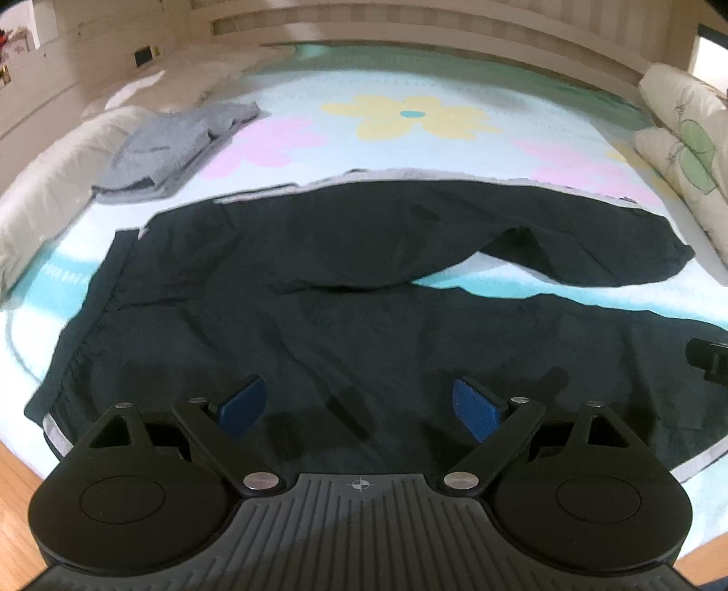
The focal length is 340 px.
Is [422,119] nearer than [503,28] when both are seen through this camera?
Yes

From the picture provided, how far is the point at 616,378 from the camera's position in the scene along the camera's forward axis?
24.0cm

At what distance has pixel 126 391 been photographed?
0.692ft

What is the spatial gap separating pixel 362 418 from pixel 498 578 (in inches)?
7.54

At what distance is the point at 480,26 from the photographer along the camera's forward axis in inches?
32.15

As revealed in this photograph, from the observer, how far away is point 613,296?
30.5 centimetres

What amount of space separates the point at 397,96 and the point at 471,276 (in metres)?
0.54

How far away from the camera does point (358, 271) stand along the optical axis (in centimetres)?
29.6

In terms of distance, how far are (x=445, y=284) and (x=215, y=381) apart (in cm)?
21.6

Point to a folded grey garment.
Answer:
[173, 145]

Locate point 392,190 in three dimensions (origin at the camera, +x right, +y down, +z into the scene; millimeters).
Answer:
(32, -130, 372)

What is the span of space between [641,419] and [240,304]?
36.9 cm

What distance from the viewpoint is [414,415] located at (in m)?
0.23

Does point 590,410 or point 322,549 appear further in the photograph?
point 590,410

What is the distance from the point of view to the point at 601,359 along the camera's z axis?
25.1 cm

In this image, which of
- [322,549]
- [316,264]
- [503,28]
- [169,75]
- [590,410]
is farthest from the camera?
[503,28]

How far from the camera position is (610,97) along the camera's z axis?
0.85 meters

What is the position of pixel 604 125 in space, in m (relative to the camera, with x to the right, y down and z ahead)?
(0.679, -0.507, 0.678)

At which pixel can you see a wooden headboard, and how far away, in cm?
(409, 32), 87.2 cm
